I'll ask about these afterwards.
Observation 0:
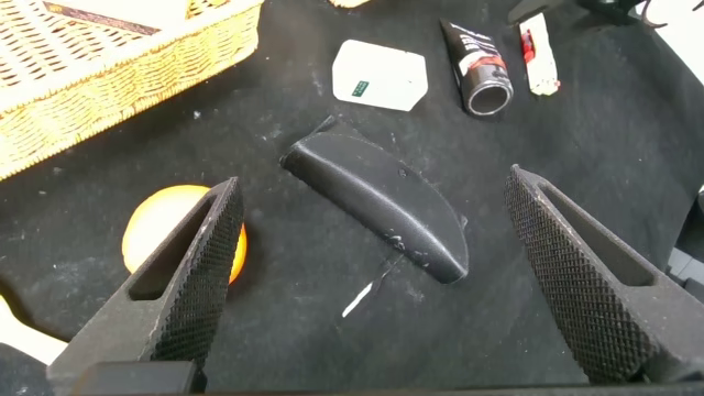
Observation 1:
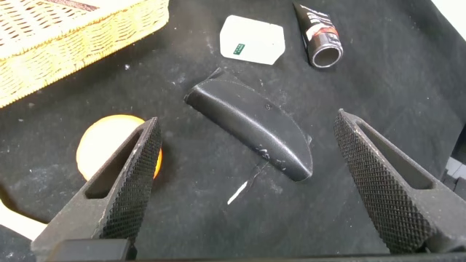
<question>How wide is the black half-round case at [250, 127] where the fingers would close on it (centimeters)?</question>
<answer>6.2 cm</answer>
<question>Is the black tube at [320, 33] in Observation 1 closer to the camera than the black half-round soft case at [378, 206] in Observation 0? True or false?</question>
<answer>false</answer>
